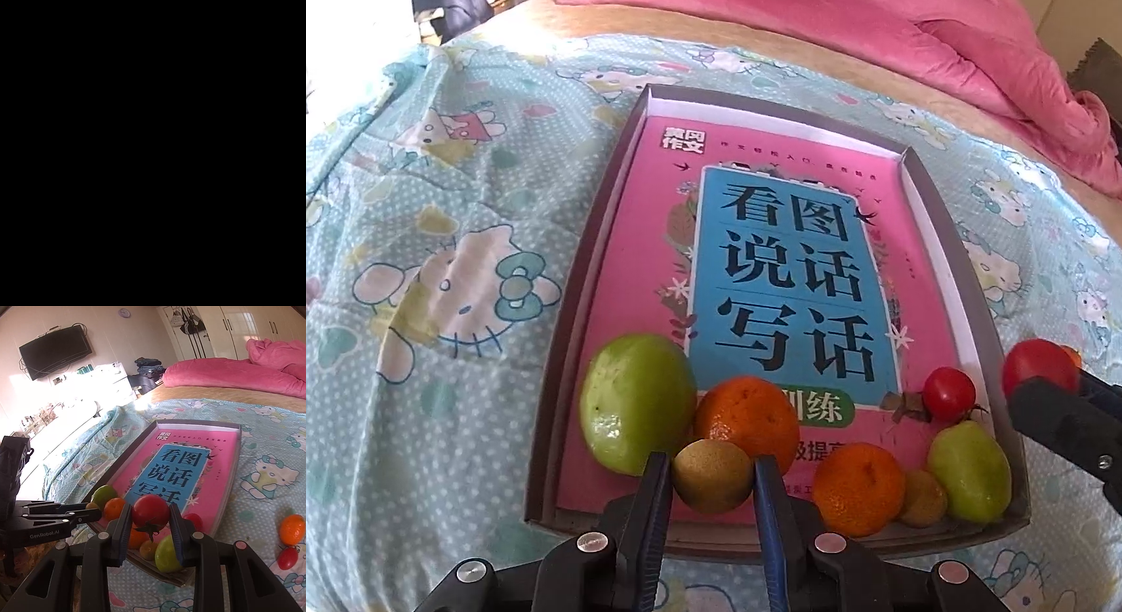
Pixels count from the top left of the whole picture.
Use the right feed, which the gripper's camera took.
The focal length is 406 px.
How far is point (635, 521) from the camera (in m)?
0.086
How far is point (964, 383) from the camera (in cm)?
18.2
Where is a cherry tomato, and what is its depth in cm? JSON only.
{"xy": [949, 392], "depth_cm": 18.0}
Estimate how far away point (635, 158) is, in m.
0.244
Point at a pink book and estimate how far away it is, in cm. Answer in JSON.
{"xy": [791, 254], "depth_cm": 22.6}
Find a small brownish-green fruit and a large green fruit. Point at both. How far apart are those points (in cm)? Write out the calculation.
Small brownish-green fruit: pixel (713, 474), depth ≈ 11.0 cm
Large green fruit: pixel (638, 412), depth ≈ 13.0 cm
Gap in the image plane ≈ 2.9 cm
Depth gap = 13.0 - 11.0 = 2.0 cm
Total distance = sqrt(gap in the image plane^2 + depth gap^2) = sqrt(2.9^2 + 2.0^2) = 3.5 cm
